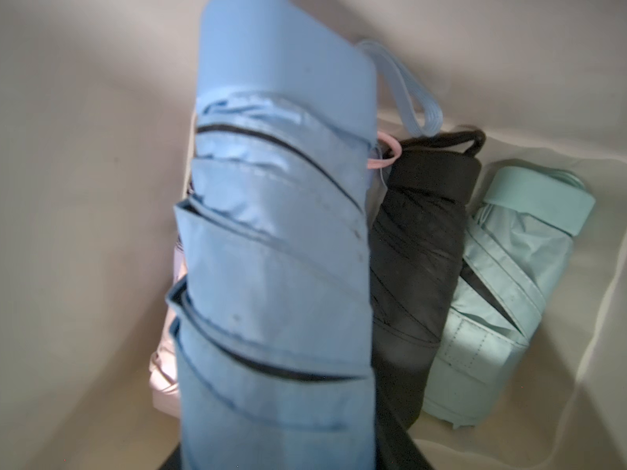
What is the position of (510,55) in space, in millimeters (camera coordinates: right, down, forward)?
(65, -56, 92)

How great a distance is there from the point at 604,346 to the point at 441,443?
10.8cm

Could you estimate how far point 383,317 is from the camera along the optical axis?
16.3 cm

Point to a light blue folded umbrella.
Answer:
(275, 243)

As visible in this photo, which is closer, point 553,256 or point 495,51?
point 495,51

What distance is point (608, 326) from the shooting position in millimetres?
160

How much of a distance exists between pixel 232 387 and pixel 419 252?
0.131 meters

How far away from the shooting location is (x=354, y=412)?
5.7 centimetres

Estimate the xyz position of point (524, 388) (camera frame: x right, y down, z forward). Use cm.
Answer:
(14.3, 9.8, 19.1)

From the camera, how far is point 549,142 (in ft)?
0.493

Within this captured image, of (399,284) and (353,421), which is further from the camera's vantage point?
(399,284)

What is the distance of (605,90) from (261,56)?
0.422 feet

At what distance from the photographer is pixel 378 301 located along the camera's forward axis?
166mm

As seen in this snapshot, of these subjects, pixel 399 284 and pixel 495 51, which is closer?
pixel 495 51

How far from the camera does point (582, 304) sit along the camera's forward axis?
6.68 inches

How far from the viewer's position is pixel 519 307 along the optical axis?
0.550ft

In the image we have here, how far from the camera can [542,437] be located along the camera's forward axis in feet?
0.580

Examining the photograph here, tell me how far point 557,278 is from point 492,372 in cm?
6.7
